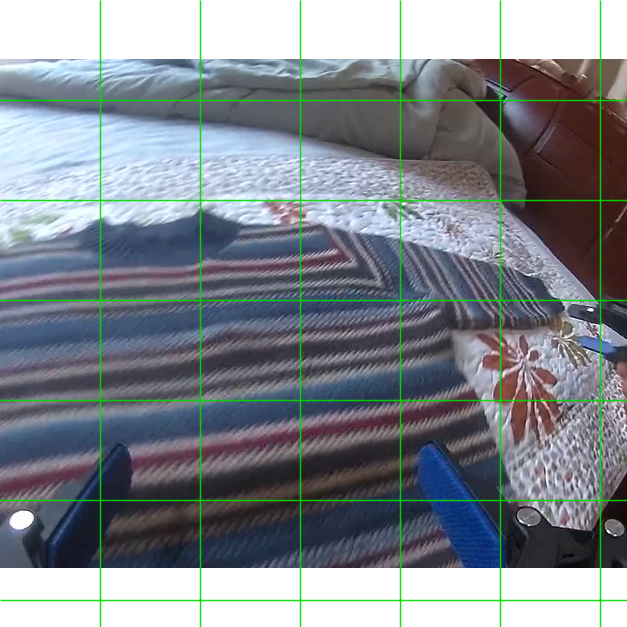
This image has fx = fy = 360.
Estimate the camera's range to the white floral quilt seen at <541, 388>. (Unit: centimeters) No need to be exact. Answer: 39 centimeters.
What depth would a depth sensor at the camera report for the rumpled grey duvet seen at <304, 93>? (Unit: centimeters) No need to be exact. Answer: 70 centimeters.
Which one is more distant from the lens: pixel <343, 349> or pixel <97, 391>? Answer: Pixel <343, 349>.
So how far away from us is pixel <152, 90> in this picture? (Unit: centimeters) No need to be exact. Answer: 66 centimeters.
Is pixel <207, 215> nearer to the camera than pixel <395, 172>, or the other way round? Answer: Pixel <207, 215>.
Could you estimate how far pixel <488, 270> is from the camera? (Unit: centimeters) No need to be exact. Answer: 55 centimeters.
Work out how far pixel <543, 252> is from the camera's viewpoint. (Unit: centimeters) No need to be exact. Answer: 76 centimeters.
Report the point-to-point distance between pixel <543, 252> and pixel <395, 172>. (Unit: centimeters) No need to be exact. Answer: 43 centimeters.
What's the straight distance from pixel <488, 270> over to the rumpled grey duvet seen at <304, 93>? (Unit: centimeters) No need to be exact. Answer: 55 centimeters.
